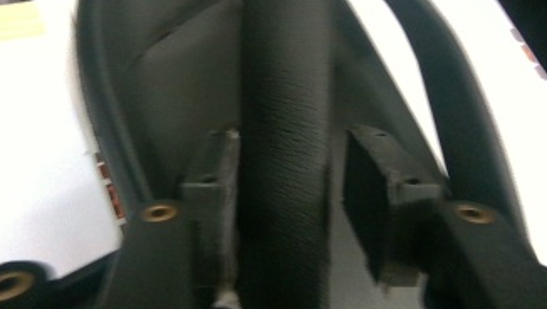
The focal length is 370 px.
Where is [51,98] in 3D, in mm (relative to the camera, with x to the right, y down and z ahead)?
(-184, -46, 292)

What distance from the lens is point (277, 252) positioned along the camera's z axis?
9.1cm

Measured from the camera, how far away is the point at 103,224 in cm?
27.6

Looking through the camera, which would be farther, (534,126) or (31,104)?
(534,126)

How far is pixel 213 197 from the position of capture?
7.9 cm

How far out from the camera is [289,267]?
0.297 feet

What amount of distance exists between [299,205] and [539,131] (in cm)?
47.7

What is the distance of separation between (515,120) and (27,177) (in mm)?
512

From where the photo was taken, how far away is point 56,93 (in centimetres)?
29.4

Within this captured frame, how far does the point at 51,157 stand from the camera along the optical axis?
27.9 centimetres

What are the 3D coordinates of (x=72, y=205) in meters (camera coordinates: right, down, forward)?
(-0.154, 0.039, 0.273)

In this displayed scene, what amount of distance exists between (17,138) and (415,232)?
0.996ft

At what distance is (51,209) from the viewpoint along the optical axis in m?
0.268

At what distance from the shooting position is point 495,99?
1.456ft

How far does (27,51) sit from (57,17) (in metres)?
0.220

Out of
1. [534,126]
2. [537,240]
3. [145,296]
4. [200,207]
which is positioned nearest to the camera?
[145,296]

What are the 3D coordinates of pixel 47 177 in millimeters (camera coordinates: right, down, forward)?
(-174, 18, 274)

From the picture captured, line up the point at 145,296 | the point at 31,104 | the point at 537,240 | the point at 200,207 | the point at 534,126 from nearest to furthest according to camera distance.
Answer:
the point at 145,296, the point at 200,207, the point at 31,104, the point at 537,240, the point at 534,126

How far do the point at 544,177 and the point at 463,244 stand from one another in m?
0.456

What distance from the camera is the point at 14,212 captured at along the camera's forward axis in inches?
10.24

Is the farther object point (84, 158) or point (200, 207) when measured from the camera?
point (84, 158)

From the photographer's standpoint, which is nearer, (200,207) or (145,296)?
(145,296)

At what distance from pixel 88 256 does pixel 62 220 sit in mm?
33
